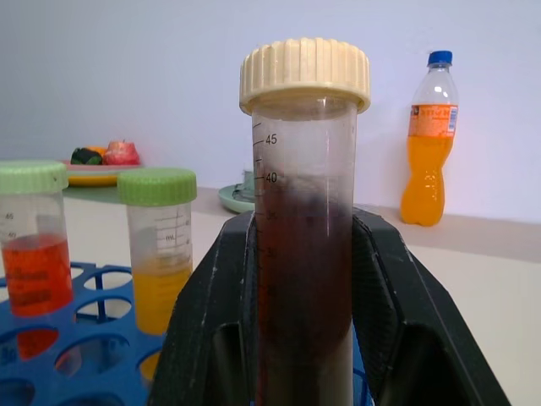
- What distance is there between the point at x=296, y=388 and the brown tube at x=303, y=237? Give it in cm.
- 4.0 centimeters
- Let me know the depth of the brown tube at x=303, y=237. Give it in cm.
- 8.1 centimeters
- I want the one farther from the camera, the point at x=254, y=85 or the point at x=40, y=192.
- The point at x=40, y=192
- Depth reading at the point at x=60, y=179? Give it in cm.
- 15.9 centimeters
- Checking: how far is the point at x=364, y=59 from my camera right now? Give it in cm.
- 8.4 centimeters
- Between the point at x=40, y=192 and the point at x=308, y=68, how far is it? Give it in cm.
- 14.4 centimeters
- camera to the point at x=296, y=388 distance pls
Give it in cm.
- 8.5 centimeters
